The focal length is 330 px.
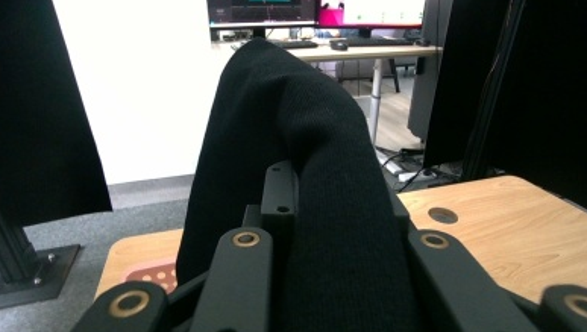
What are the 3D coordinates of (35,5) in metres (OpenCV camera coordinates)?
(-0.762, -0.475, 0.960)

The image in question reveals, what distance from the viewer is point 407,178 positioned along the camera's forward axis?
194.9 centimetres

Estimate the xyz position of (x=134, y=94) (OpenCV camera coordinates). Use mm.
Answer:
(-808, -361, 1654)

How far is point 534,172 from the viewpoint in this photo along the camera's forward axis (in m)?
1.458

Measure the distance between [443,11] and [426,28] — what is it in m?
0.402

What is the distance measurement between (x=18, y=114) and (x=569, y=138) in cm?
199.7

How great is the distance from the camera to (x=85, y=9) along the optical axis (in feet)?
4.718

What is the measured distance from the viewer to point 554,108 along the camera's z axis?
1.330m

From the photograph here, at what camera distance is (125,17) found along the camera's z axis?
149.4 centimetres

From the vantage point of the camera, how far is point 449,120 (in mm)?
1592

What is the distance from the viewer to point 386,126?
2.761 metres

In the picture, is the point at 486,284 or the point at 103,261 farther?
the point at 103,261

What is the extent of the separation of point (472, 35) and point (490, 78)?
0.227 meters

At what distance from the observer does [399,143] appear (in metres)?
2.462

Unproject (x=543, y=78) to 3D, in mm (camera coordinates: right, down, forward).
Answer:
(1032, -363, 1352)

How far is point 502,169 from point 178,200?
5.501ft

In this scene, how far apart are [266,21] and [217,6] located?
0.916ft

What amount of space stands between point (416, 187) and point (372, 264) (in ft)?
6.412

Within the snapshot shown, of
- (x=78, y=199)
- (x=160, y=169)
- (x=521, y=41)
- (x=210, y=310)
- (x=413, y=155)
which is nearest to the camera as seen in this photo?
(x=210, y=310)

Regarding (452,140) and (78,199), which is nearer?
(78,199)

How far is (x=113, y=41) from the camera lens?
1523 millimetres

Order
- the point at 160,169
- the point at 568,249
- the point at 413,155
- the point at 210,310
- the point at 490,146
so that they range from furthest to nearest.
the point at 413,155
the point at 160,169
the point at 490,146
the point at 568,249
the point at 210,310
